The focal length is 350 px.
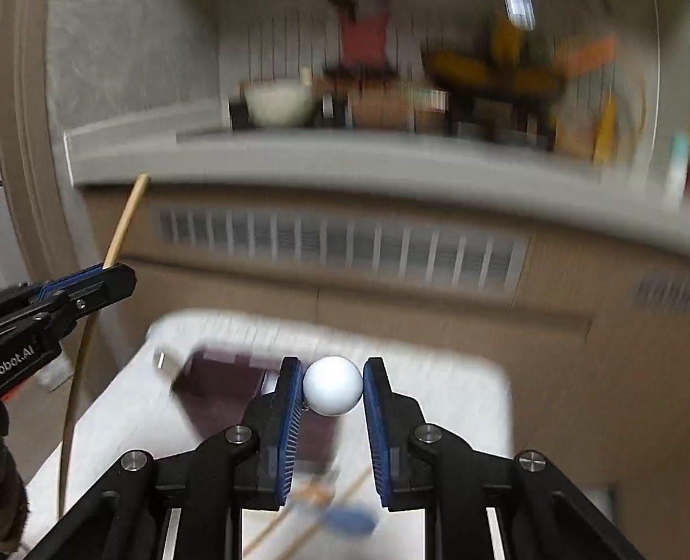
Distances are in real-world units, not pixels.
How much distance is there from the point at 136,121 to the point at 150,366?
55.2 centimetres

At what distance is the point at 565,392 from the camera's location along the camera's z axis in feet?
1.667

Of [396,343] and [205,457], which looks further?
[396,343]

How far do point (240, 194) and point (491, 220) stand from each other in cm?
34.5

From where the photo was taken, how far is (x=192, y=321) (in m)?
0.594

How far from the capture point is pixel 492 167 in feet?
1.173

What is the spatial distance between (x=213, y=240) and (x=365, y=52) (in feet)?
2.249

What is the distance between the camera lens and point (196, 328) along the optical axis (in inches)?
22.84

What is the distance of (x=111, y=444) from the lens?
1.164 feet

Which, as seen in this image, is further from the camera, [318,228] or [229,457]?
[318,228]

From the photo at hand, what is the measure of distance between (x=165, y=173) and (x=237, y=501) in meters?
0.511

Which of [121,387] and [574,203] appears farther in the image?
[121,387]

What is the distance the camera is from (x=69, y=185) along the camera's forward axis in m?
0.507

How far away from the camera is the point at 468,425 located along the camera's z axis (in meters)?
0.418

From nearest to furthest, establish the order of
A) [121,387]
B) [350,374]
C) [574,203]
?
[350,374]
[574,203]
[121,387]

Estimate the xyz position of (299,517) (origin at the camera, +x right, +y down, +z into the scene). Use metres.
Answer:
(-0.047, 0.258, 0.312)

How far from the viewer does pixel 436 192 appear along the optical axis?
0.393m

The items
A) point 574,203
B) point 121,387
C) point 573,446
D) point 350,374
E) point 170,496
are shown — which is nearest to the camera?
point 170,496

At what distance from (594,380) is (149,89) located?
1129 millimetres

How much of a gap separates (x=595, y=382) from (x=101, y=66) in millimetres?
1141

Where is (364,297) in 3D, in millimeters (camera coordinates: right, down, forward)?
(29, 26, 519)

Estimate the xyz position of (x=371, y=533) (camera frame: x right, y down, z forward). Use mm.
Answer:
(31, 267, 297)

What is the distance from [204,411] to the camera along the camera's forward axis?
329 millimetres
